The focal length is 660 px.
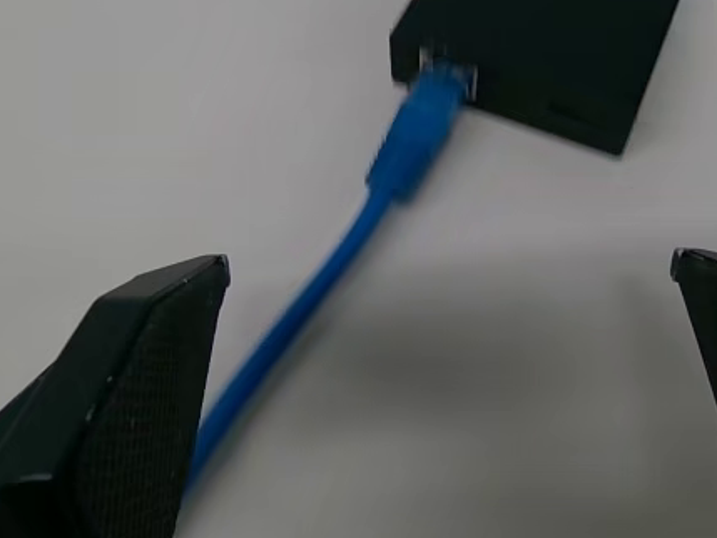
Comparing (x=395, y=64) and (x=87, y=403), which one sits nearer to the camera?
(x=87, y=403)

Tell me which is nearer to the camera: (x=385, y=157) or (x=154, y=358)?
(x=154, y=358)

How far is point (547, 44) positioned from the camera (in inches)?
5.26

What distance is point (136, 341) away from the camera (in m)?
0.070

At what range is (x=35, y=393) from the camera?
6.4 centimetres

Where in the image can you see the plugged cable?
(388, 187)

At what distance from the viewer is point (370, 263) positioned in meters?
0.132

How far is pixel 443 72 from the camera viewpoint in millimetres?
138

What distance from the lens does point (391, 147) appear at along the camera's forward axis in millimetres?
134

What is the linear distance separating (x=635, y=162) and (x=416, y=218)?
49mm

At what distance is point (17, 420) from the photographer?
62 mm

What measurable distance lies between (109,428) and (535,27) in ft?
0.380

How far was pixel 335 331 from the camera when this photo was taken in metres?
0.124

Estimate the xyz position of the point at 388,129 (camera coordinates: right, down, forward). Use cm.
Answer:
(0.7, -3.2, 14.8)

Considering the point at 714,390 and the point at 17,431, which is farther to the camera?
the point at 714,390

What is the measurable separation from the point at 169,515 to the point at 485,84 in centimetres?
10.3

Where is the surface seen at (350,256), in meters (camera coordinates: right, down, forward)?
(-0.002, -0.003, 0.129)

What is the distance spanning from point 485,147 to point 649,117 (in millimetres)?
38
